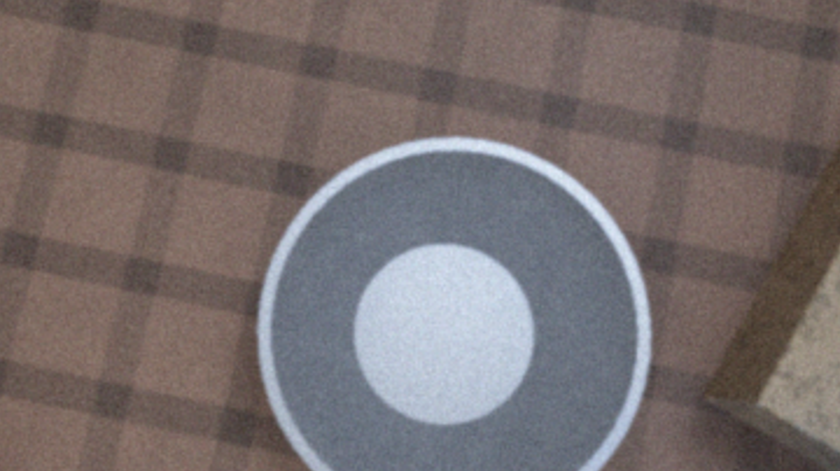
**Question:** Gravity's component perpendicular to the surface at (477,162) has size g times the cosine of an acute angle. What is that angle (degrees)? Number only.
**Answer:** 71

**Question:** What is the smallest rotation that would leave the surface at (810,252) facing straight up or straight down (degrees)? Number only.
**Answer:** 90

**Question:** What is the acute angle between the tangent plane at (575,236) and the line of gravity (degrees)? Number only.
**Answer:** 23

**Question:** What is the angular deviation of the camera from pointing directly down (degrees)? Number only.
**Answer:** 7

